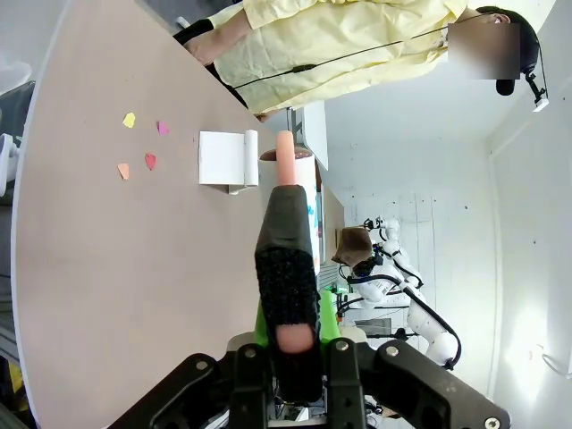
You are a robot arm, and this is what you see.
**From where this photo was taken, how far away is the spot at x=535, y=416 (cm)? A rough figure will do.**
about 205 centimetres

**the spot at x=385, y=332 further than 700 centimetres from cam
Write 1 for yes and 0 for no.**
0

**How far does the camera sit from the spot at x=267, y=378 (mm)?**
about 95 millimetres

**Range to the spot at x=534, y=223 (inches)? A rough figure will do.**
about 95 inches

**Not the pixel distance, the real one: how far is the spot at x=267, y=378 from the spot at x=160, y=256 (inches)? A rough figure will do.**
about 16 inches

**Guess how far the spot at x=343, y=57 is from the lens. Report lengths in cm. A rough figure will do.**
about 77 centimetres

